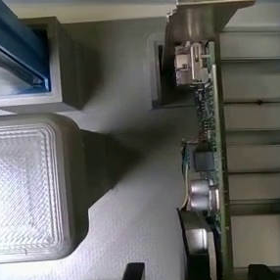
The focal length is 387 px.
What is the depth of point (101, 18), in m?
0.212
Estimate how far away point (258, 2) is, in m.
0.212
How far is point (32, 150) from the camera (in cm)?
7.2
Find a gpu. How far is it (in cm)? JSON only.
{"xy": [205, 174], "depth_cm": 14.3}
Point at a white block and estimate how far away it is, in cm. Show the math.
Location: (1, 188)
Opposite edges: (3, 115), (13, 262)
Size in pixels = √((13 - 3)² + (262 - 115)²) = 147 px
Real size ≈ 2.8 cm
Distance = focal length × real size / size in pixels = 387 × 2.8 / 147 = 7.4 cm
